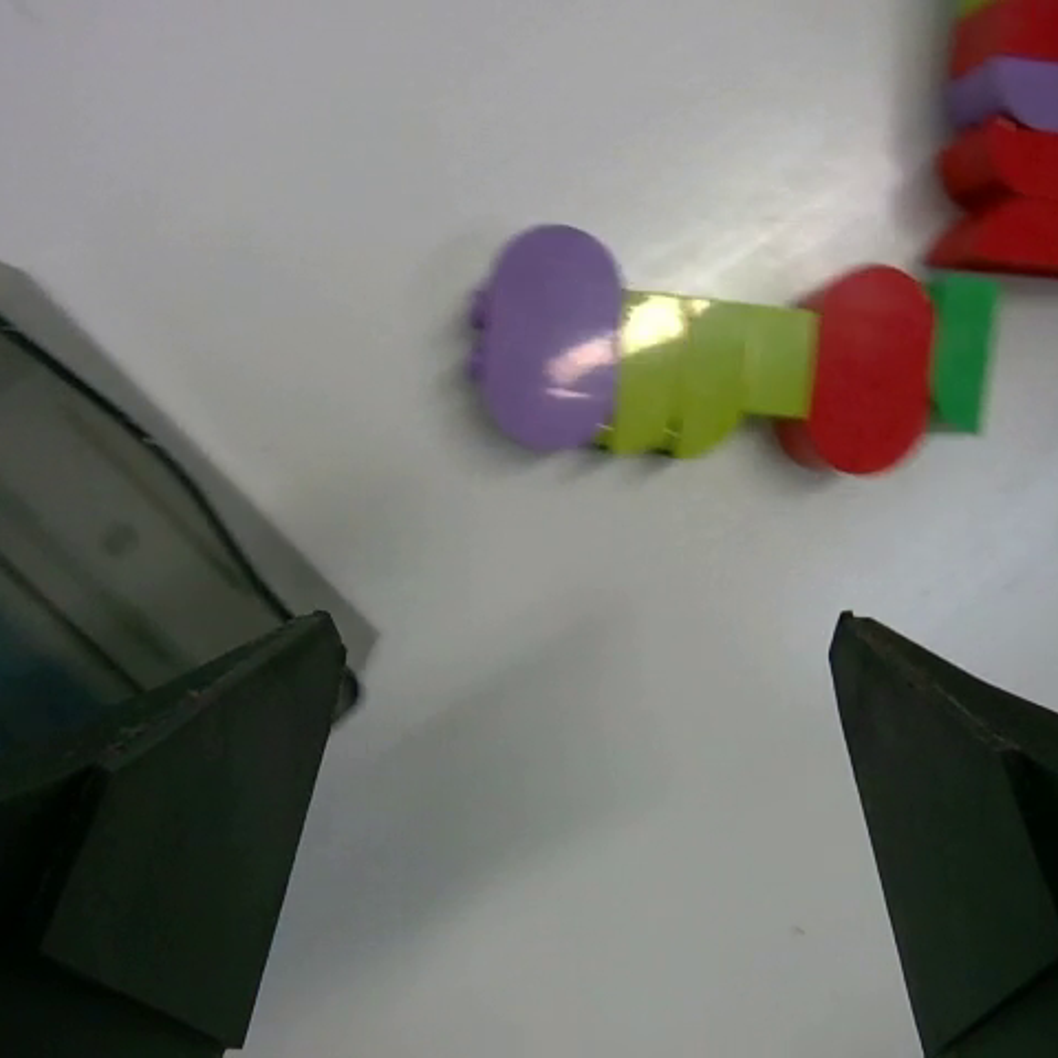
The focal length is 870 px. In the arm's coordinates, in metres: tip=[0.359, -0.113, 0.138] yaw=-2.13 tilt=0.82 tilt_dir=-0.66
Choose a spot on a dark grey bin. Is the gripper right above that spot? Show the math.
Dark grey bin: pixel (40, 486)
Spot straight below the gripper: (553, 566)
Offset right in the picture ~ -0.154 m
Offset up in the picture ~ 0.027 m
Picture right, in the arm's axes = (cos(yaw), sin(yaw)) = (cos(-2.13), sin(-2.13)) = (-0.531, -0.848)
Picture up, in the arm's axes = (-sin(yaw), cos(yaw)) = (0.848, -0.531)
Move = offset right * picture right + offset up * picture up = -0.154 * (-0.531, -0.848) + 0.027 * (0.848, -0.531) = (0.105, 0.116) m
New position = tip + move = (0.359, -0.113) + (0.105, 0.116) = (0.464, 0.003) m
Distance to move = sqrt(0.105**2 + 0.116**2) = 0.156 m
Lined up (within 0.02 m)? 0.156 >= 0.02, so no
